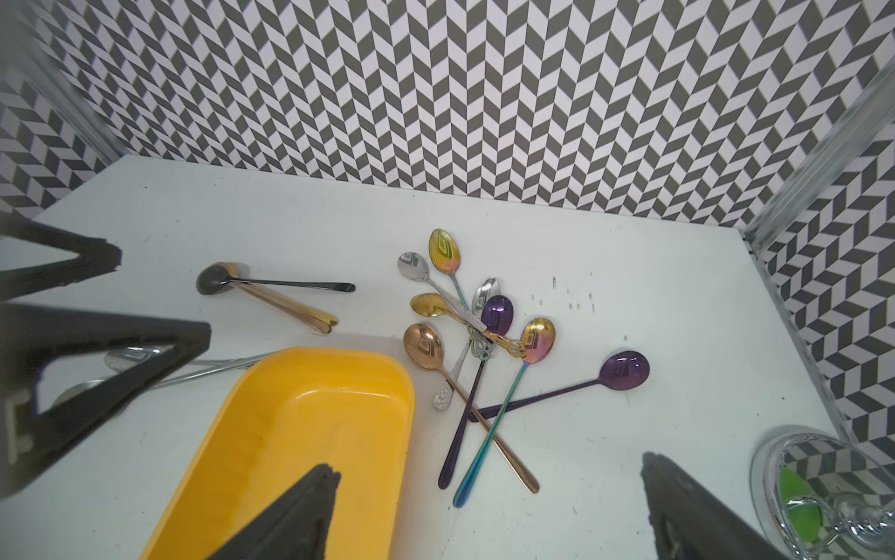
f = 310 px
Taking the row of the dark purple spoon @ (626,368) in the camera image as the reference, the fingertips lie below it.
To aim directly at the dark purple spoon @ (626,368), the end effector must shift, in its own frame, down.
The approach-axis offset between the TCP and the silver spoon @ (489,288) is 32.6 centimeters.
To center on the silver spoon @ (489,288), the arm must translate right.
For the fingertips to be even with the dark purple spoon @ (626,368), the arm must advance 22.5 centimeters.
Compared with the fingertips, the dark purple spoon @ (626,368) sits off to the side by 17.9 centimeters to the right.
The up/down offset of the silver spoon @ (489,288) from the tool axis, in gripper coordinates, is 10.3 centimeters down.
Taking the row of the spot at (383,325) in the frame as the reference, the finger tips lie below it.
